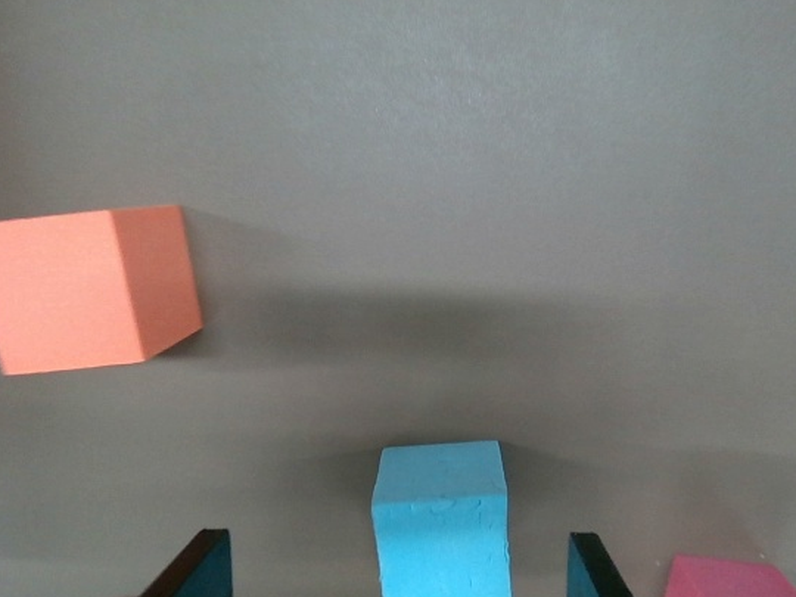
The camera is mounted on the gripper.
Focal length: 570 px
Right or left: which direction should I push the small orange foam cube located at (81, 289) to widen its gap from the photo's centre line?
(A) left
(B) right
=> A
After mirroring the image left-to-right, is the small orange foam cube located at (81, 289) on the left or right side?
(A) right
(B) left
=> A
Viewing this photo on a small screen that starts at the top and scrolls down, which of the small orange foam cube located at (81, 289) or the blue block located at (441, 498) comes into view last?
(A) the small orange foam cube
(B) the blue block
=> B
